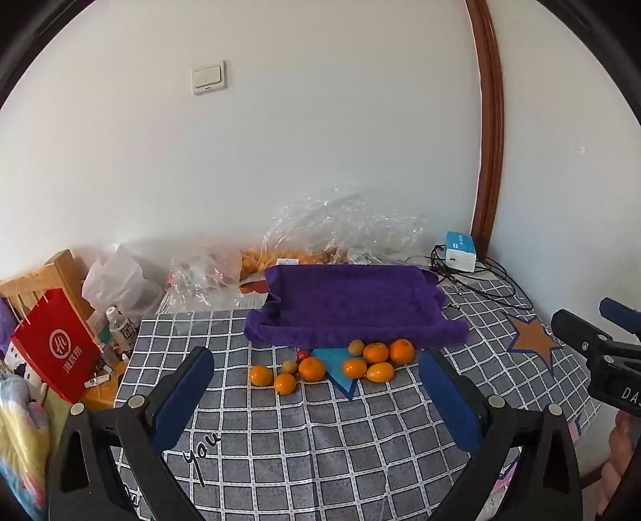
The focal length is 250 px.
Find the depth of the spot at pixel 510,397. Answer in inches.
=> roughly 10.5 in
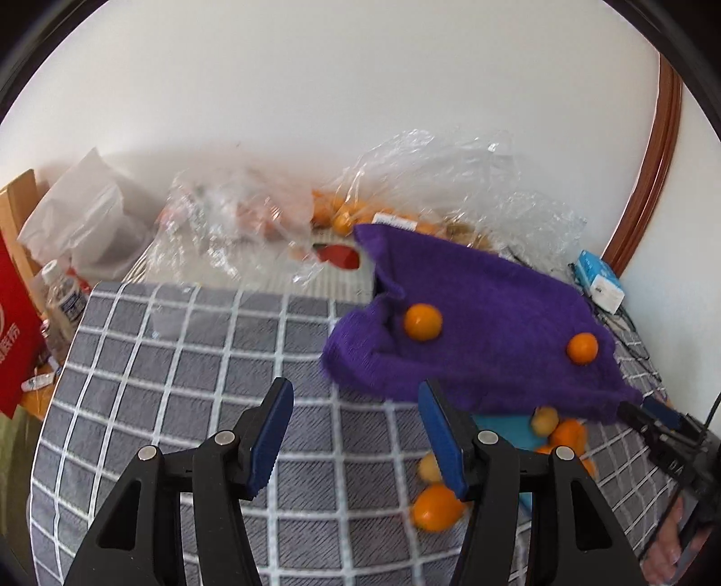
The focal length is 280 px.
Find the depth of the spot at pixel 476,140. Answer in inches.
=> roughly 10.9 in
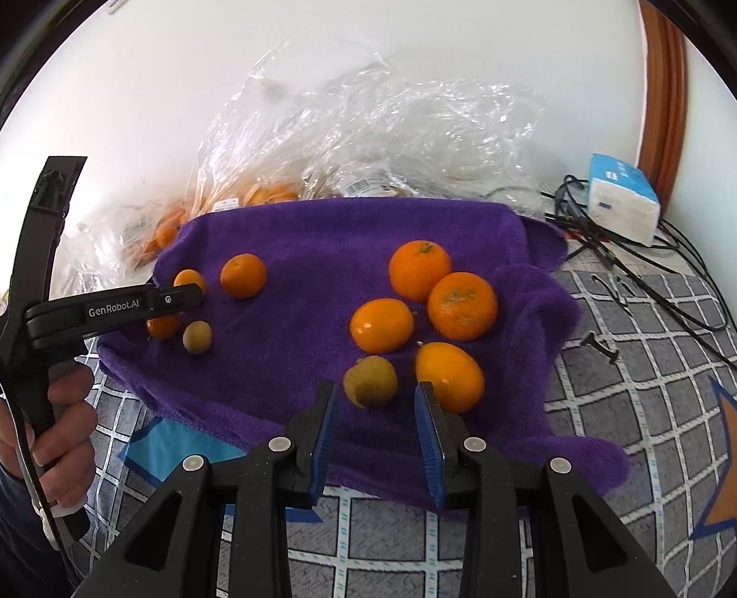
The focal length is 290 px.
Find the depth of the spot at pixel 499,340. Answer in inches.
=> roughly 6.3 in
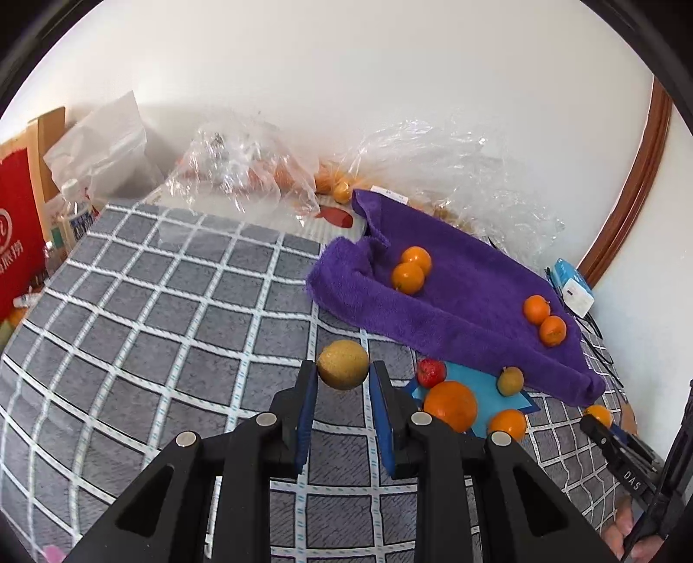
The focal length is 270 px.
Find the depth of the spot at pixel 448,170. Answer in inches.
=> roughly 15.2 in
